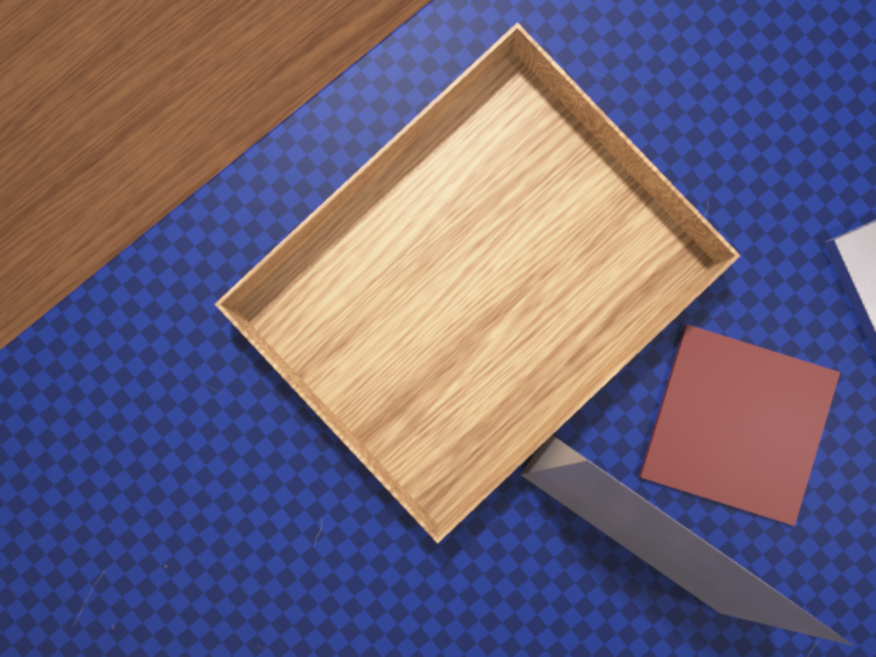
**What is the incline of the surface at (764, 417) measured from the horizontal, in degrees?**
0

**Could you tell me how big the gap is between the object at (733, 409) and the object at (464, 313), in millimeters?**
15

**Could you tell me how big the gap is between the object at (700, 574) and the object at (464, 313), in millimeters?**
5

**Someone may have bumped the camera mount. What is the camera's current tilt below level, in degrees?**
88

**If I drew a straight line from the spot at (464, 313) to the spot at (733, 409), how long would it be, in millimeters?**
186

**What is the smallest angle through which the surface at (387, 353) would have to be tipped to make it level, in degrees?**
0

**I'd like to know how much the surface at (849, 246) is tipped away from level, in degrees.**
0

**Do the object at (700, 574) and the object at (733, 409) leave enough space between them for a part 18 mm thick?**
No.

